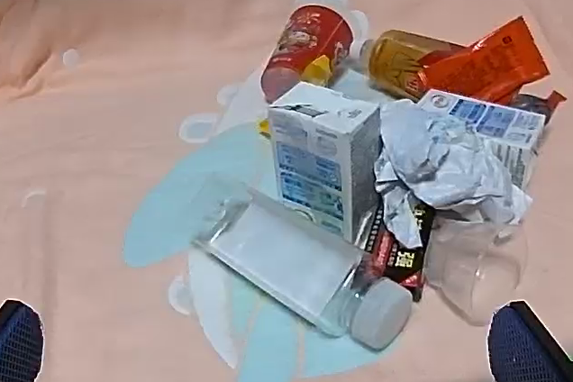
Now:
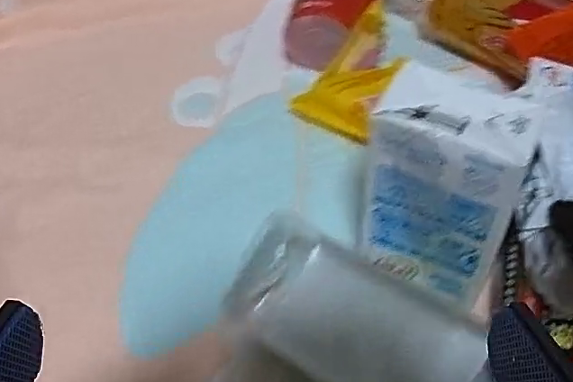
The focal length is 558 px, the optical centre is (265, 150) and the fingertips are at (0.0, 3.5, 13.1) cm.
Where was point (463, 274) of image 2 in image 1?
[338, 218]
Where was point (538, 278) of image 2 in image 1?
[388, 221]
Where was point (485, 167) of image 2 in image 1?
[326, 136]
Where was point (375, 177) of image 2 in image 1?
[277, 151]
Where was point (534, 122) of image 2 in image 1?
[367, 112]
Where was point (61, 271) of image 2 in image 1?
[88, 221]
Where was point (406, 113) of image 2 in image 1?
[288, 107]
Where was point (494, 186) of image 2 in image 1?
[333, 148]
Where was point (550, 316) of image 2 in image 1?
[399, 247]
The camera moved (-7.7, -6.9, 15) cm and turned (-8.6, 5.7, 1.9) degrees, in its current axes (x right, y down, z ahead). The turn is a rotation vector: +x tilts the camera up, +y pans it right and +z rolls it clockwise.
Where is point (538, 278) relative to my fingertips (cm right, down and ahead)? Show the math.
Match in image 1: (388, 221)
Lens distortion: too large to triangulate
Depth by eye ≈ 22.2 cm
Right of the camera ≈ 12.1 cm
Down from the camera ≈ 5.7 cm
From the fingertips = (right, down, depth) − fingertips = (12.1, 5.7, 22.2) − (0.0, 3.5, 13.1) = (12.1, 2.2, 9.1) cm
Between the fingers? no
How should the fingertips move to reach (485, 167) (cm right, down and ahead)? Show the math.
Match in image 1: (326, 136)
Lens distortion: large, but it has little effect on this depth
Corrected for the turn = (326, 136) rotated by (8.6, -5.7, -1.9) degrees = (269, 50)
Shift in x = 269 − 485 = -216 px
Pixels from centre = 269 − 265 = 4 px
Depth = (focal length × move right − pixels from centre × move ahead) / shift = (558 × (-7.7) − 4 × 15) / (-216) = (-4296.6 − 60) / (-216) = -4356.6 / (-216) = 20.2 cm
Right of the camera ≈ 8.4 cm
Down from the camera ≈ 0.7 cm
From the fingertips = (right, down, depth) − fingertips = (8.4, 0.7, 20.2) − (0.0, 3.5, 13.1) = (8.4, -2.8, 7.1) cm
Between the fingers? no
